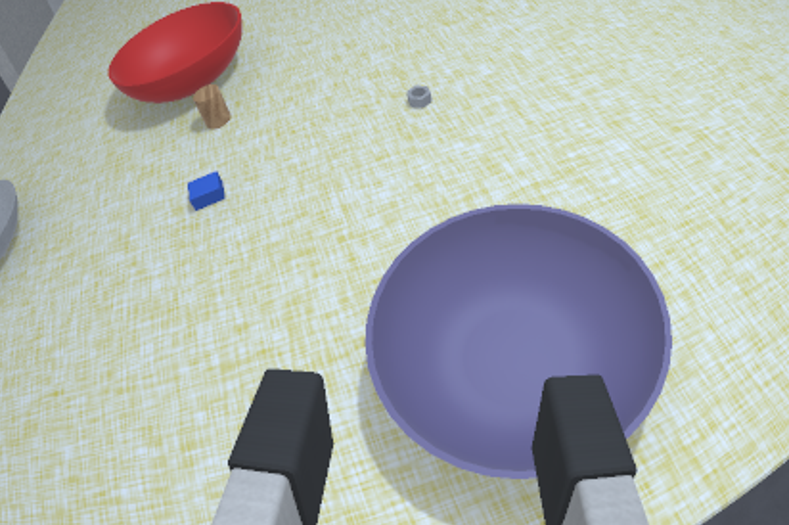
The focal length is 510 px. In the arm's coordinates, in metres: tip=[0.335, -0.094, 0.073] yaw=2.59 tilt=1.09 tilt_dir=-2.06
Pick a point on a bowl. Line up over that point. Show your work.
Bowl: pixel (512, 330)
Spot straight below the gripper: (469, 507)
Error right in the picture ≈ 0.022 m
Error up in the picture ≈ 0.085 m
Picture right, in the arm's axes = (cos(yaw), sin(yaw)) = (cos(2.59), sin(2.59)) = (-0.852, 0.524)
Picture up, in the arm's axes = (-sin(yaw), cos(yaw)) = (-0.524, -0.852)
Move = error right × picture right + error up × picture up = 0.022 × (-0.852, 0.524) + 0.085 × (-0.524, -0.852) = (-0.063, -0.061) m
Target = tip + move = (0.335, -0.094) + (-0.063, -0.061) = (0.272, -0.155) m
Length of the move = √((-0.063)² + (-0.061)²) = 0.088 m
Already lined up (within 0.02 m)? 0.088 ≥ 0.02, so no
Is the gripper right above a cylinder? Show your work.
Cylinder: pixel (211, 106)
Spot straight below the gripper: (469, 507)
Error right in the picture ≈ -0.190 m
Error up in the picture ≈ 0.263 m
Picture right, in the arm's axes = (cos(yaw), sin(yaw)) = (cos(2.59), sin(2.59)) = (-0.852, 0.524)
Picture up, in the arm's axes = (-sin(yaw), cos(yaw)) = (-0.524, -0.852)
Move = error right × picture right + error up × picture up = -0.190 × (-0.852, 0.524) + 0.263 × (-0.524, -0.852) = (0.024, -0.324) m
Target = tip + move = (0.335, -0.094) + (0.024, -0.324) = (0.359, -0.418) m
Length of the move = √(0.024² + (-0.324)²) = 0.325 m
Lined up (within 0.02 m)? 0.325 ≥ 0.02, so no
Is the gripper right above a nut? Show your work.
Nut: pixel (418, 96)
Spot straight below the gripper: (469, 507)
Error right in the picture ≈ -0.032 m
Error up in the picture ≈ 0.277 m
Picture right, in the arm's axes = (cos(yaw), sin(yaw)) = (cos(2.59), sin(2.59)) = (-0.852, 0.524)
Picture up, in the arm's axes = (-sin(yaw), cos(yaw)) = (-0.524, -0.852)
Move = error right × picture right + error up × picture up = -0.032 × (-0.852, 0.524) + 0.277 × (-0.524, -0.852) = (-0.118, -0.253) m
Target = tip + move = (0.335, -0.094) + (-0.118, -0.253) = (0.217, -0.347) m
Length of the move = √((-0.118)² + (-0.253)²) = 0.279 m
Lined up (within 0.02 m)? 0.279 ≥ 0.02, so no
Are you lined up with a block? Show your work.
Block: pixel (205, 190)
Spot straight below the gripper: (469, 507)
Error right in the picture ≈ -0.169 m
Error up in the picture ≈ 0.184 m
Picture right, in the arm's axes = (cos(yaw), sin(yaw)) = (cos(2.59), sin(2.59)) = (-0.852, 0.524)
Picture up, in the arm's axes = (-sin(yaw), cos(yaw)) = (-0.524, -0.852)
Move = error right × picture right + error up × picture up = -0.169 × (-0.852, 0.524) + 0.184 × (-0.524, -0.852) = (0.048, -0.245) m
Target = tip + move = (0.335, -0.094) + (0.048, -0.245) = (0.383, -0.339) m
Length of the move = √(0.048² + (-0.245)²) = 0.250 m
Lined up (within 0.02 m)? 0.250 ≥ 0.02, so no
